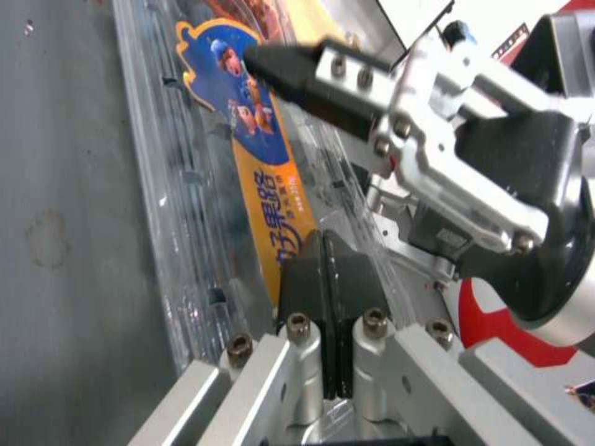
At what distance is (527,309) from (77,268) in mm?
176

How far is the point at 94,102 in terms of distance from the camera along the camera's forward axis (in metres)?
0.121

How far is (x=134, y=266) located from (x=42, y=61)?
6.9cm

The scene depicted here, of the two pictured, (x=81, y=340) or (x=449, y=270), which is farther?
(x=449, y=270)

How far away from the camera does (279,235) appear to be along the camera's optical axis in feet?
0.466

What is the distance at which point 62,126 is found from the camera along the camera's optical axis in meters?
0.108

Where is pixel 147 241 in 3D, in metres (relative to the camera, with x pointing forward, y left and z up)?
(0.120, 0.060, -0.005)

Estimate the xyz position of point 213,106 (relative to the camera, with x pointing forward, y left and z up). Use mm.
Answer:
(153, 43, 45)

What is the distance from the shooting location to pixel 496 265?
138 millimetres

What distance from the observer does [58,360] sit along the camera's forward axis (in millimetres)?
81

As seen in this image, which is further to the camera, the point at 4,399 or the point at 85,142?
the point at 85,142

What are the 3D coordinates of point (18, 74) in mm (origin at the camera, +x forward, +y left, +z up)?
(104, 97, 40)

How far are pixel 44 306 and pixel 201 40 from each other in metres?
0.125

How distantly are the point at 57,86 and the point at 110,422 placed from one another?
9.4 cm

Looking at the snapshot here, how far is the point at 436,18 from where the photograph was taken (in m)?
2.709

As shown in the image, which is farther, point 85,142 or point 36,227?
point 85,142

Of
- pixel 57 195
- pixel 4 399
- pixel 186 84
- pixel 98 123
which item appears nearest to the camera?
pixel 4 399

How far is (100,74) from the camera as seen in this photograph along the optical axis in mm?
129

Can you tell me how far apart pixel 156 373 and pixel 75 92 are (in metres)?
0.088

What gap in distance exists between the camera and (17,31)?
0.109 meters

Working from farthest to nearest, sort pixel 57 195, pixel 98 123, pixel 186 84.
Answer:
pixel 186 84 > pixel 98 123 > pixel 57 195

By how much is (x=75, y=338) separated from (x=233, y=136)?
3.70 inches

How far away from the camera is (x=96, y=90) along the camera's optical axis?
0.125m
